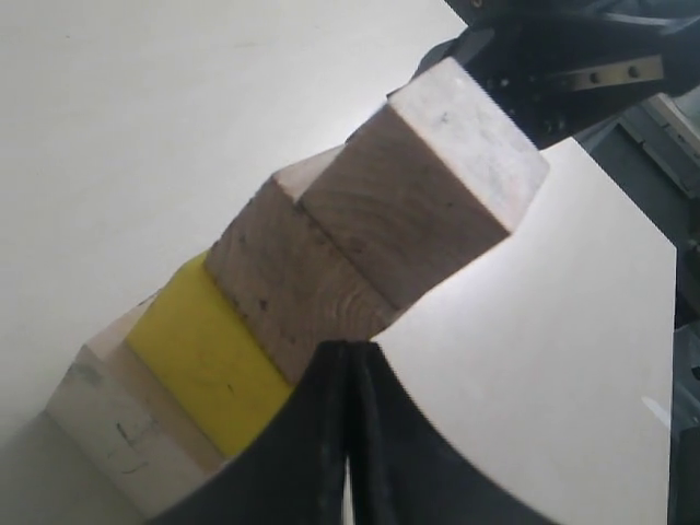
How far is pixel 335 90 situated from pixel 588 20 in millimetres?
326

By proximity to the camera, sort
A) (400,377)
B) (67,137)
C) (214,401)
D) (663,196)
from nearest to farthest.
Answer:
(214,401) → (67,137) → (400,377) → (663,196)

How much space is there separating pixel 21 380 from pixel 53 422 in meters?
0.02

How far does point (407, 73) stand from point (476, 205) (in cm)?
55.0

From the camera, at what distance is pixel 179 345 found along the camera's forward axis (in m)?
0.18

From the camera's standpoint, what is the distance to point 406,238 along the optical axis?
0.12 m

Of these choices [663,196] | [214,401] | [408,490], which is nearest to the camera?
[408,490]

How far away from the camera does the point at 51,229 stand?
0.29m

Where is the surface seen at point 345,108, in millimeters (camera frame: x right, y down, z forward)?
(-3, -123, 513)

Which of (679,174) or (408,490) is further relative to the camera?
(679,174)

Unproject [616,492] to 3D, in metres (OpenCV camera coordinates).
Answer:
(0.221, 0.210, 0.448)

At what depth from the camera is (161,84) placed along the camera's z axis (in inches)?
15.38

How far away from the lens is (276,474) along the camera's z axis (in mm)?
68

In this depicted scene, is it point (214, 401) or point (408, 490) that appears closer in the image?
point (408, 490)

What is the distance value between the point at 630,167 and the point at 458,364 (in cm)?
221.7

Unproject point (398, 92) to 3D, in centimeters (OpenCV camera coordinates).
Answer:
(1.1, -3.0, 11.2)

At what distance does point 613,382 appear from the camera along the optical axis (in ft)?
1.76

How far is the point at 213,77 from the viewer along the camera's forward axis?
16.86 inches

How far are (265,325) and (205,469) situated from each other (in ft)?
0.25

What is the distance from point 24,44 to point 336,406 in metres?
0.36

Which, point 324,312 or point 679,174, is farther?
point 679,174

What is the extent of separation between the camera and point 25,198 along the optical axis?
0.952 ft

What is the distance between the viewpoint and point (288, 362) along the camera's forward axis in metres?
0.16
